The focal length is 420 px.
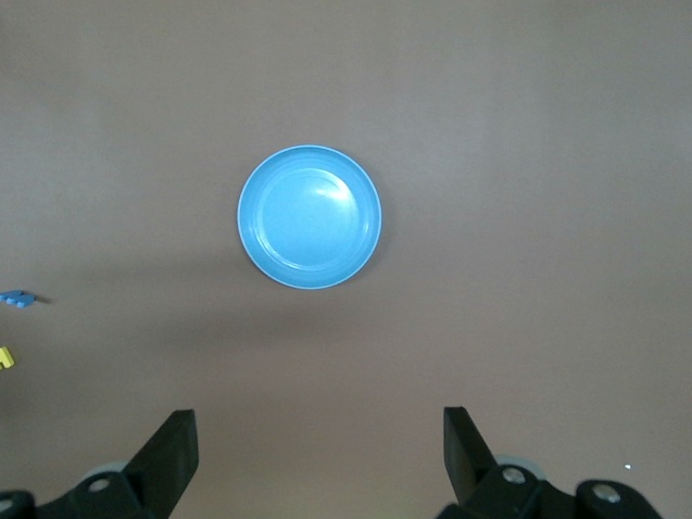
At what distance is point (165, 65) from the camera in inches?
22.51

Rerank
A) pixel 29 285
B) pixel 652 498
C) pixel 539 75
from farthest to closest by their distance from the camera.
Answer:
1. pixel 652 498
2. pixel 29 285
3. pixel 539 75

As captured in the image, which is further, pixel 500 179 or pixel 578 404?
pixel 578 404

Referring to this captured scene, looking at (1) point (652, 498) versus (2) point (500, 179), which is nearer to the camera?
(2) point (500, 179)

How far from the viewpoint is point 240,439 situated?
646 mm

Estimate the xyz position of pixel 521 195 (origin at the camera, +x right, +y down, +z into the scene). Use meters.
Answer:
(0.251, -0.090, 0.595)

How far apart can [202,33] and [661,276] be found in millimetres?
738

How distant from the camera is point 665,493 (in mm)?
658

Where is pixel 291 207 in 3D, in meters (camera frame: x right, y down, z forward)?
(-0.076, -0.072, 0.593)

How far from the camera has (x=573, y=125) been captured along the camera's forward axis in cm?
58.1

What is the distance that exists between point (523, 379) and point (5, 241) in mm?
788

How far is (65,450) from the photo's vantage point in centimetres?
65.0

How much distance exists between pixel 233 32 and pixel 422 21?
0.26m

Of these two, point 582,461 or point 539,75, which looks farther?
point 582,461

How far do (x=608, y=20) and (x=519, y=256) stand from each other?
339mm

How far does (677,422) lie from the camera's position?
642mm

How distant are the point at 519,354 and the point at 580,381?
0.348 feet

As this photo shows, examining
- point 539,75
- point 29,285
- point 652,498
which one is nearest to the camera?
point 539,75

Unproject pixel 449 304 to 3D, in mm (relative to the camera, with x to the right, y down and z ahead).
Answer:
(152, 66, 617)

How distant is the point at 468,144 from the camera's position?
0.58 m

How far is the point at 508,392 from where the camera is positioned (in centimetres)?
63.5

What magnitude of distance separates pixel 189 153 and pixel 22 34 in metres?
0.27

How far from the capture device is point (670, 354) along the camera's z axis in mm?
626
